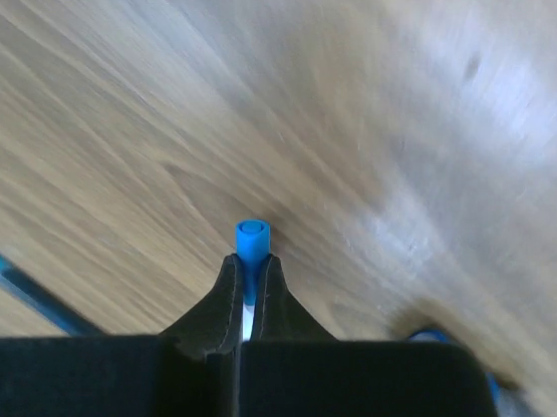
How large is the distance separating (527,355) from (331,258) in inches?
3.74

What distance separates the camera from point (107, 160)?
0.512ft

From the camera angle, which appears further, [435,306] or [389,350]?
[435,306]

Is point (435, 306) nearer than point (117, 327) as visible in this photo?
Yes

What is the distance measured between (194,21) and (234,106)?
0.03 metres

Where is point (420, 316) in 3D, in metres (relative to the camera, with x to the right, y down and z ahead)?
(0.060, 0.046, 0.167)

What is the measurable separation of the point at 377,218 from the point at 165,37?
0.322ft

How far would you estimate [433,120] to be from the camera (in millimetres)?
129

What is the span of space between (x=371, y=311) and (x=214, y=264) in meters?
0.07

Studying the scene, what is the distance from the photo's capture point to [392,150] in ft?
0.45

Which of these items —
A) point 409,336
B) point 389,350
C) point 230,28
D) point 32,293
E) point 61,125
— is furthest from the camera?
point 32,293

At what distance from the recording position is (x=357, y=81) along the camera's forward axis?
12.7 cm

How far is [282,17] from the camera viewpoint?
0.12 metres

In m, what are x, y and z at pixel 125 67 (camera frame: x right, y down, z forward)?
(-0.054, -0.049, 0.137)

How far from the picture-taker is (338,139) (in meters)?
0.14

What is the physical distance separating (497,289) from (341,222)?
0.07 meters

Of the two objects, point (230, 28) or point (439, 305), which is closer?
point (230, 28)

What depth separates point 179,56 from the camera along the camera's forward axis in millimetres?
133

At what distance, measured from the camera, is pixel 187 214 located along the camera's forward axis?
16.2cm

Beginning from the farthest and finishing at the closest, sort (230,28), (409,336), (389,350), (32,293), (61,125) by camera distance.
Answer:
(32,293), (409,336), (61,125), (230,28), (389,350)

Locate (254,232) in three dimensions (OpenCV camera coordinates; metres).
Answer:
(-0.008, 0.008, 0.134)

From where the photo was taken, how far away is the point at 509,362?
0.17m

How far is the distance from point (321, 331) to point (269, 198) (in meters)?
0.08
